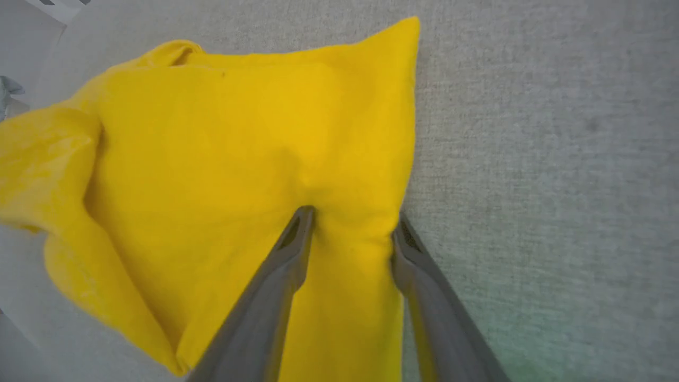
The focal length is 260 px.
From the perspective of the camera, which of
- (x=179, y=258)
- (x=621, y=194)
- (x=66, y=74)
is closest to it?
(x=621, y=194)

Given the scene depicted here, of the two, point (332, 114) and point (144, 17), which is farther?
point (144, 17)

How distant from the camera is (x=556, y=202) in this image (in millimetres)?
81

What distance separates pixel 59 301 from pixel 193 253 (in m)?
0.175

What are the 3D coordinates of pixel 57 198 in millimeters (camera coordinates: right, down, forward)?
(-143, 4, 126)

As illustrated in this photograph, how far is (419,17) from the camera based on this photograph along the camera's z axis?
0.364ft

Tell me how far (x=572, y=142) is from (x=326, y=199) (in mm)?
85

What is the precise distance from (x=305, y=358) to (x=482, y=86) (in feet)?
0.430

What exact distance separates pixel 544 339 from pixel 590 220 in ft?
0.126

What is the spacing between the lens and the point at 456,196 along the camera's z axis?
0.303 feet

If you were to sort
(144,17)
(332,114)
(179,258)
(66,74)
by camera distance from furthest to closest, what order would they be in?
(66,74)
(144,17)
(179,258)
(332,114)

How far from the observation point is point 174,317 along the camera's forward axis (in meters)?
0.134

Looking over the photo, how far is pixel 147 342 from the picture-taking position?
0.131 metres

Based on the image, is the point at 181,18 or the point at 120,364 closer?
the point at 120,364

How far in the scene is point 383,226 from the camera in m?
0.095

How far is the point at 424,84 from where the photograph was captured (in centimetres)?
10.4

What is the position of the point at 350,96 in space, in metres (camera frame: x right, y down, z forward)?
(0.005, -0.038, 0.107)

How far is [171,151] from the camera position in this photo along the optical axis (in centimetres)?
12.7

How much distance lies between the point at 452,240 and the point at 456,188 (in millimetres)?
18

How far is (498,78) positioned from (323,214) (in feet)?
0.271

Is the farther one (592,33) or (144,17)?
(144,17)

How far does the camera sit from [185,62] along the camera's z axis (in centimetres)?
14.7

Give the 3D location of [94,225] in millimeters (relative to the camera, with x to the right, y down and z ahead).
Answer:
(-128, 19, 133)
